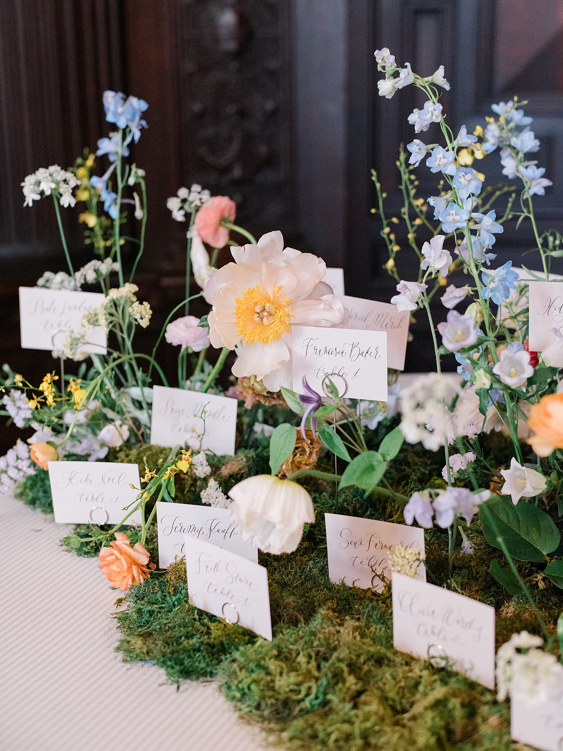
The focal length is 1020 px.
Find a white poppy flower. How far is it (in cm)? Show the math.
Location: (271, 512)
Edge pixels: (233, 487), (302, 533)
Apparent size = sqrt((302 - 233)^2 + (533 - 487)^2) = 83 px
Real size ≈ 6.4 cm
Depth = focal length * real size / apparent size = 1020 * 6.4 / 83 = 78.7 cm
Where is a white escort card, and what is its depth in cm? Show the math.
Location: (443, 627)
Edge pixels: (393, 591), (493, 661)
Apparent size = sqrt((493 - 393)^2 + (661 - 591)^2) = 122 px
Real size ≈ 9.4 cm
Depth = focal length * real size / apparent size = 1020 * 9.4 / 122 = 78.6 cm
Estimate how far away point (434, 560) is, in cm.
90.0
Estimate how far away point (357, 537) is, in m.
0.878
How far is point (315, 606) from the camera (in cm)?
85.8
